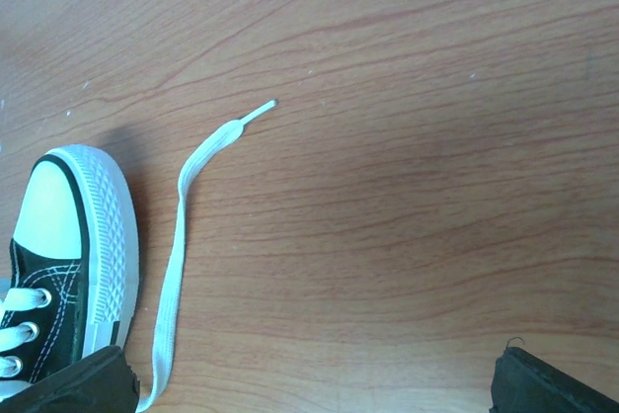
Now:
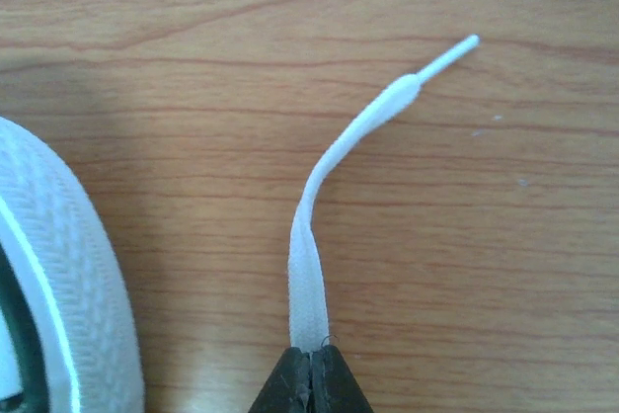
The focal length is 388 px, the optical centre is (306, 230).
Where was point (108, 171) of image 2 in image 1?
[154, 145]
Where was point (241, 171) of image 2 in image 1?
[203, 131]
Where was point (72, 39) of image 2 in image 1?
[142, 88]
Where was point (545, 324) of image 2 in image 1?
[340, 180]
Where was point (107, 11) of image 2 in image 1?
[154, 71]
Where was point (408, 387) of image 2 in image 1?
[275, 228]
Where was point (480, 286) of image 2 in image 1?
[307, 165]
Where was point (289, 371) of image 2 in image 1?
on the gripper
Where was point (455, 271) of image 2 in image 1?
[294, 159]
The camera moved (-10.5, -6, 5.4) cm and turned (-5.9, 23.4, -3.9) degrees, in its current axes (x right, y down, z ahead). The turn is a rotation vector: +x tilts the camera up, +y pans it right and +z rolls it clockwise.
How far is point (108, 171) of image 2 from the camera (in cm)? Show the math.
In image 1: (154, 145)
Lens distortion: small
Corrected for the turn = (154, 145) rotated by (5.9, -23.4, 3.9) degrees = (-79, 46)
Shift in x = -79 - 108 = -187 px
Pixels from centre = -79 - 306 = -385 px
Depth = (focal length * move right - pixels from centre * move ahead) / shift = (388 * (-10.5) - (-385) * 5.4) / (-187) = (-4074 - (-2079)) / (-187) = -1995 / (-187) = 10.7 cm
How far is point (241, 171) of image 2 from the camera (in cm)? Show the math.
In image 1: (203, 131)
Lens distortion: small
Corrected for the turn = (203, 131) rotated by (5.9, -23.4, 3.9) degrees = (3, 43)
Shift in x = 3 - 241 = -238 px
Pixels from centre = 3 - 306 = -303 px
Depth = (focal length * move right - pixels from centre * move ahead) / shift = (388 * (-10.5) - (-303) * 5.4) / (-238) = (-4074 - (-1636.2)) / (-238) = -2437.8 / (-238) = 10.2 cm
